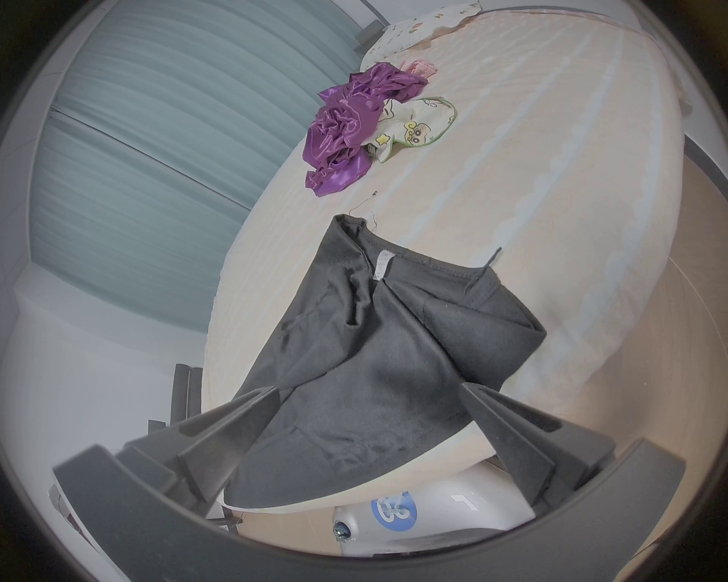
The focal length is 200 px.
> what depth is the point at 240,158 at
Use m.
That's 1.127 m.
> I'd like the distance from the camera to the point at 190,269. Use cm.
Roughly 146.1 cm.
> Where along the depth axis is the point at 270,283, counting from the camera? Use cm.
I'd say 38.6 cm.
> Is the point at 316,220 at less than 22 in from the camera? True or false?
True.
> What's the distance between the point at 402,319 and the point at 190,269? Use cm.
roughly 211.5 cm
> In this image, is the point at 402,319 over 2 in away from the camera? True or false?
True.
